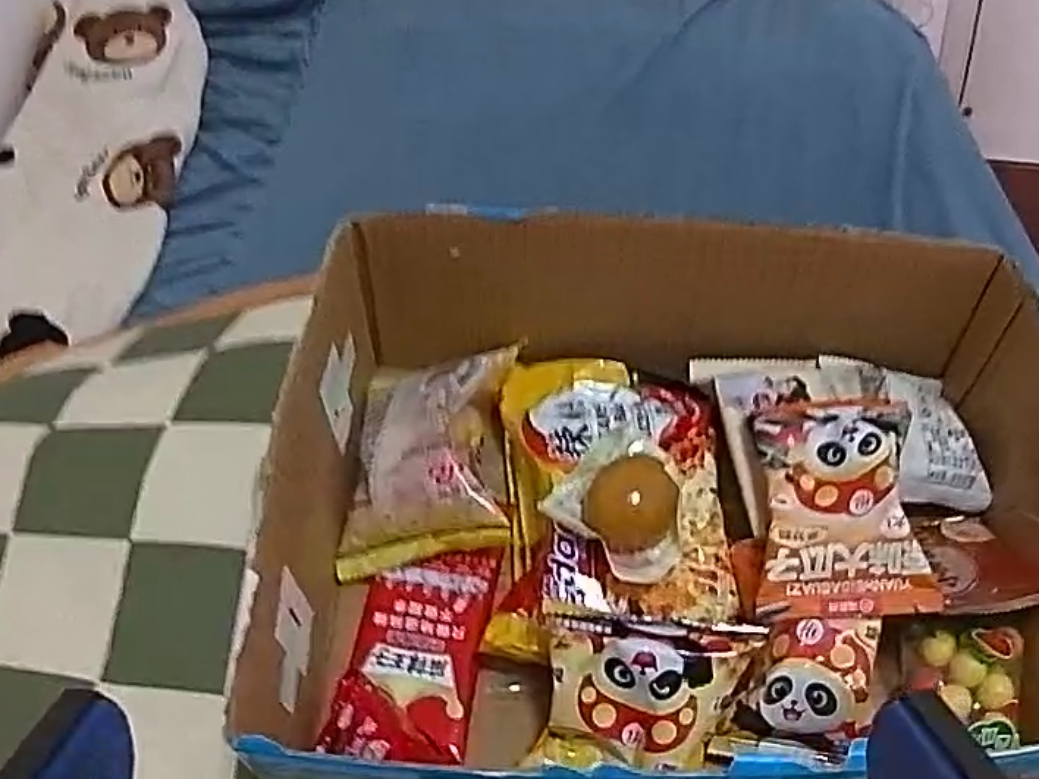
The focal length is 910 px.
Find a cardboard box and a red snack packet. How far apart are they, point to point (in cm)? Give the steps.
Cardboard box: at (410, 292), depth ≈ 43.2 cm
Red snack packet: at (401, 703), depth ≈ 35.7 cm
Difference in the image plane ≈ 17.6 cm
Depth difference = 43.2 − 35.7 = 7.5 cm
Total distance = √(difference in the image plane² + depth difference²) = √(17.6² + 7.5²) = 19.1 cm
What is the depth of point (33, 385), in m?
0.510
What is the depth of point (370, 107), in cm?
127.1
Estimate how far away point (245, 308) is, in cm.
56.7
